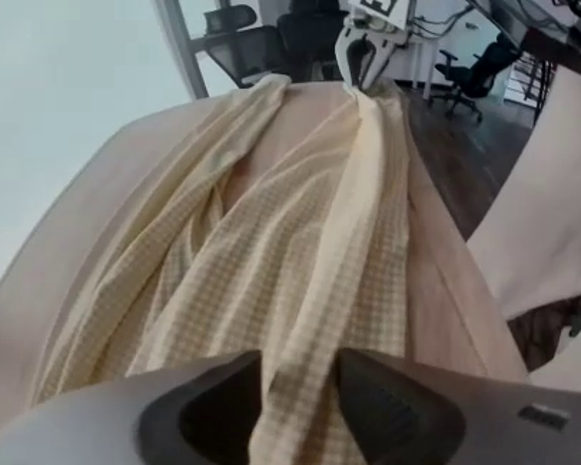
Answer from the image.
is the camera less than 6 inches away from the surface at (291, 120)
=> no
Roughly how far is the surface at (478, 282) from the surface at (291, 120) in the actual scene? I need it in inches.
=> 12.6
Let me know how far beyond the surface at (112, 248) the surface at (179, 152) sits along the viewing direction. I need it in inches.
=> 4.9
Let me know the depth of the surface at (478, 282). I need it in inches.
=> 4.9
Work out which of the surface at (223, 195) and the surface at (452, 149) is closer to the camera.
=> surface at (223, 195)
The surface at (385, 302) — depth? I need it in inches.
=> 5.0
